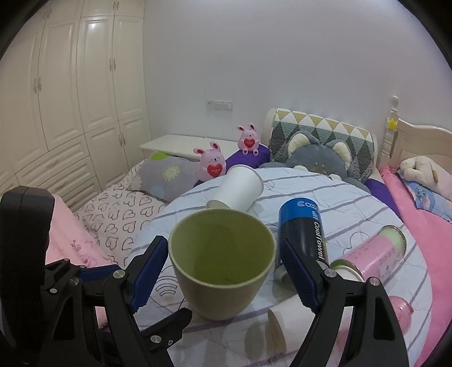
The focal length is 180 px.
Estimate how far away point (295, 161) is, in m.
0.845
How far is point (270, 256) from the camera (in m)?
0.118
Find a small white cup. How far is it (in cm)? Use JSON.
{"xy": [242, 185], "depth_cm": 27.3}
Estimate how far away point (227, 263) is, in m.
0.173
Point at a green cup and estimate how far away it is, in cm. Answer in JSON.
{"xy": [222, 251], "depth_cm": 16.9}
